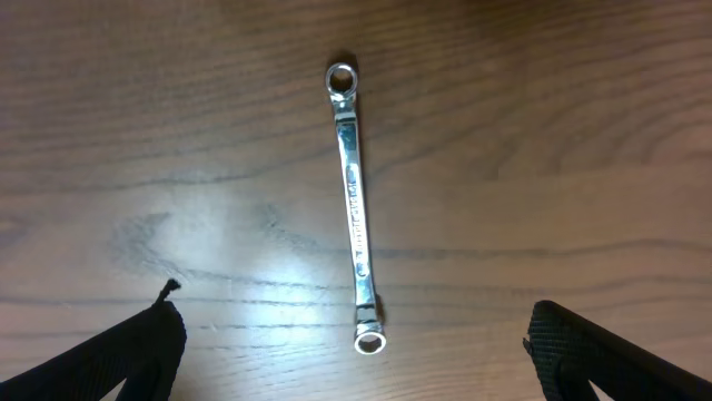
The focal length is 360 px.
[INFO] approach-axis distance from fingertips to the silver wrench located at column 342, row 79 (inches): 4.4
[INFO] planar fingertip move to the silver wrench located at column 342, row 79 (inches): left 0.2 and up 2.0
